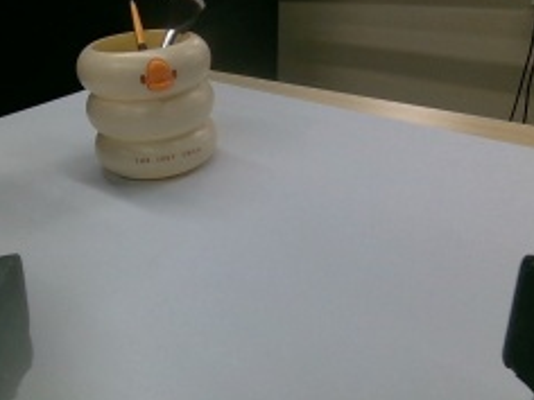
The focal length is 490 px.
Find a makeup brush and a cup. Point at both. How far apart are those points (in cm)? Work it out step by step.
Makeup brush: pixel (186, 5), depth ≈ 37.4 cm
Cup: pixel (150, 102), depth ≈ 35.3 cm
Gap in the image plane ≈ 8.4 cm
Depth gap = 37.4 - 35.3 = 2.1 cm
Total distance = sqrt(gap in the image plane^2 + depth gap^2) = sqrt(8.4^2 + 2.1^2) = 8.7 cm
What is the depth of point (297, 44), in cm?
165.7
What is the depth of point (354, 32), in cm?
151.2
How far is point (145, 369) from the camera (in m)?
0.227
